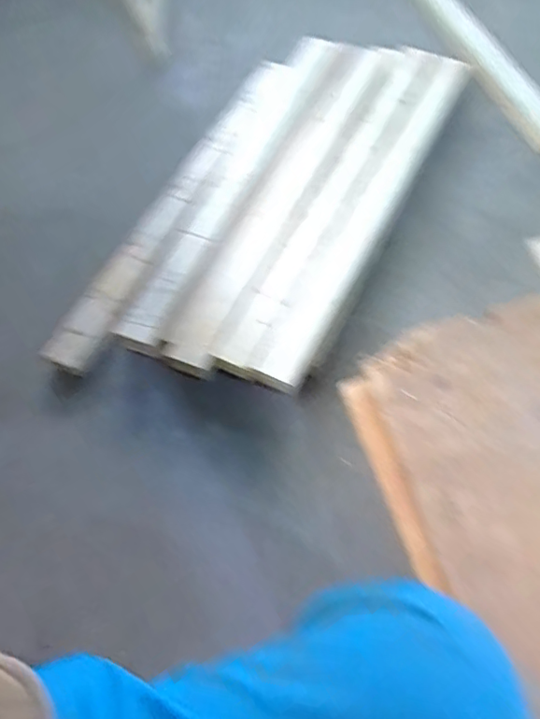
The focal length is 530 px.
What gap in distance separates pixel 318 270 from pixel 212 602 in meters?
0.616

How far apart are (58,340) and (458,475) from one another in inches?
28.62

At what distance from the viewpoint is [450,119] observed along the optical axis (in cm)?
128.1

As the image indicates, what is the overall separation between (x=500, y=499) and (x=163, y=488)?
516mm

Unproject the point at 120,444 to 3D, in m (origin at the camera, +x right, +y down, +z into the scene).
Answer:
(-0.253, 0.145, 0.899)

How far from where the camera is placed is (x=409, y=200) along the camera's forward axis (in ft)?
3.764

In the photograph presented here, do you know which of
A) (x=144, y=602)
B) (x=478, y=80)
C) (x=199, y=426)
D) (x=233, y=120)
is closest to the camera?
(x=144, y=602)

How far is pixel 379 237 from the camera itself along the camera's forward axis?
108.0 cm

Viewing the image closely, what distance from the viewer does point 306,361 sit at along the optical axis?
36.65 inches

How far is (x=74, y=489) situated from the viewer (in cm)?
86.3

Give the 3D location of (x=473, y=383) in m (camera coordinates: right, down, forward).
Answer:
(0.292, 0.034, 0.760)

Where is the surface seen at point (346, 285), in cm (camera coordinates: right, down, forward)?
(14.6, -14.2, 101.0)

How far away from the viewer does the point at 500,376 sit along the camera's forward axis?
0.764 m

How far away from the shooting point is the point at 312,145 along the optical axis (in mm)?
1184

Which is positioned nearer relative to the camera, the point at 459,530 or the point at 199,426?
the point at 459,530

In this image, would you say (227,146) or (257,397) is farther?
(227,146)

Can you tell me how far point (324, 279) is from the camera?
1010mm

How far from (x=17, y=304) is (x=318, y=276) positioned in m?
0.667

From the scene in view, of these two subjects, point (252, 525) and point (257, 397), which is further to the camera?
point (257, 397)

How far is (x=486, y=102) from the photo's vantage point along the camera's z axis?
1322mm

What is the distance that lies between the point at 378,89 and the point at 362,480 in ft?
3.200

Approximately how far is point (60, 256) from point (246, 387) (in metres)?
0.530

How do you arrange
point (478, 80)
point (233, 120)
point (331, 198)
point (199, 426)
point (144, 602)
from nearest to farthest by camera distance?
1. point (144, 602)
2. point (199, 426)
3. point (331, 198)
4. point (233, 120)
5. point (478, 80)
